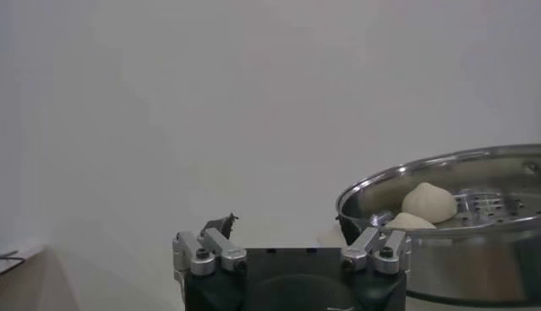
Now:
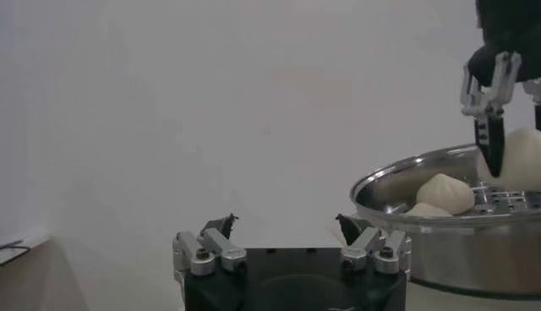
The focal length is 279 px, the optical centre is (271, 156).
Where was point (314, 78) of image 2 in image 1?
[303, 88]
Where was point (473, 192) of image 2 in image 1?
[456, 200]
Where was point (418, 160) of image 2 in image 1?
[402, 170]
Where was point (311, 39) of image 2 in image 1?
[300, 51]
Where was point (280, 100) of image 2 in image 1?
[270, 110]
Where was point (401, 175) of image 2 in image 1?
[386, 184]
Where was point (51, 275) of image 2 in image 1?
[45, 285]
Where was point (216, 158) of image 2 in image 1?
[209, 168]
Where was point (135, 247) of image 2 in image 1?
[129, 256]
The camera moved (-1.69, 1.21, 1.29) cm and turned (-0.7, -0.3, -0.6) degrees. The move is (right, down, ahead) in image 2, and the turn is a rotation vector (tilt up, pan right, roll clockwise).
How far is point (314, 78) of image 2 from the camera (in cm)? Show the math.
In image 1: (303, 88)
Lens distortion: small
With the camera's turn undone = (303, 88) rotated by (0.7, 0.3, 0.6) degrees = (305, 85)
Disparity in x = 305 - 314 = -9 px, too small to triangulate
Depth ≈ 59.3 cm
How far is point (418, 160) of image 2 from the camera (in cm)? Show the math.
In image 1: (402, 170)
Lens distortion: small
With the camera's turn undone = (402, 170) rotated by (0.7, 0.3, 0.6) degrees = (404, 168)
Disparity in x = 404 - 418 = -14 px
Pixels from centre = 404 - 271 = 133 px
Depth = (focal length × move right - pixels from centre × move ahead) / disparity = (279 × (-1.69) - 133 × 1.29) / (-14) = (-471.51 - 171.57) / (-14) = -643.08 / (-14) = 45.9 cm
